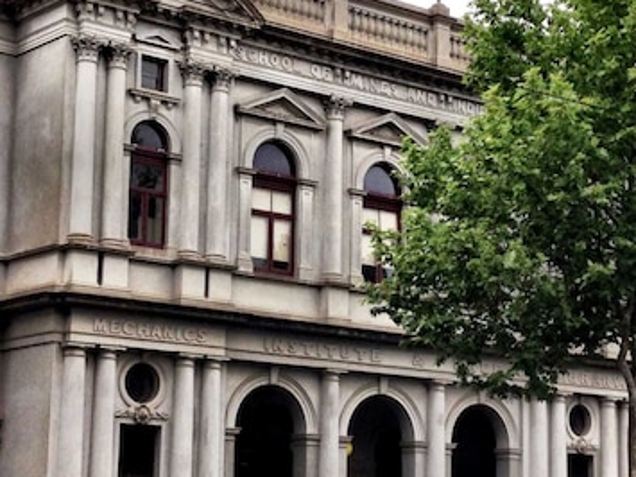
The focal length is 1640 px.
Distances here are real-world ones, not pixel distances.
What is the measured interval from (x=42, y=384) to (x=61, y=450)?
1.29m

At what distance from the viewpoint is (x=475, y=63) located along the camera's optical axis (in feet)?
93.3

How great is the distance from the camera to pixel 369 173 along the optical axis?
36.2 meters

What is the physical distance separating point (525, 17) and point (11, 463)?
12681mm

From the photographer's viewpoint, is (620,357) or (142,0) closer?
(620,357)

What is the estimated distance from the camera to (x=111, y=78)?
105ft

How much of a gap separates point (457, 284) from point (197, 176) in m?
8.33

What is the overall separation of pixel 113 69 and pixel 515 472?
1280 cm

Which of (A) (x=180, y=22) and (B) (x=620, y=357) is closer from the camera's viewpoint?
(B) (x=620, y=357)

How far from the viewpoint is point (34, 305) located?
101 ft

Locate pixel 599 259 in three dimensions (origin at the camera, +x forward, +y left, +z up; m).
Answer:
(25.46, -4.39, -0.32)

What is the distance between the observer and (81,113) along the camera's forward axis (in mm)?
31398

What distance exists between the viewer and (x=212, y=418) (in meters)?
32.0

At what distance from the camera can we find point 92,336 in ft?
100

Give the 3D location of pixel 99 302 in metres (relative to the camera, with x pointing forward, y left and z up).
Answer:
(30.46, 4.00, -1.16)

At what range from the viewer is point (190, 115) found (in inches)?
1292

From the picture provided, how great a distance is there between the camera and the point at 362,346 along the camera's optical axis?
113ft

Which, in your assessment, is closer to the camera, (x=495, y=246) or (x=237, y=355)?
(x=495, y=246)

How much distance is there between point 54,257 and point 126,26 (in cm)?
478

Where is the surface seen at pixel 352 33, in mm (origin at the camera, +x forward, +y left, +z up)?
(35709, -741, 4465)

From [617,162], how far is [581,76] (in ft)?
5.92
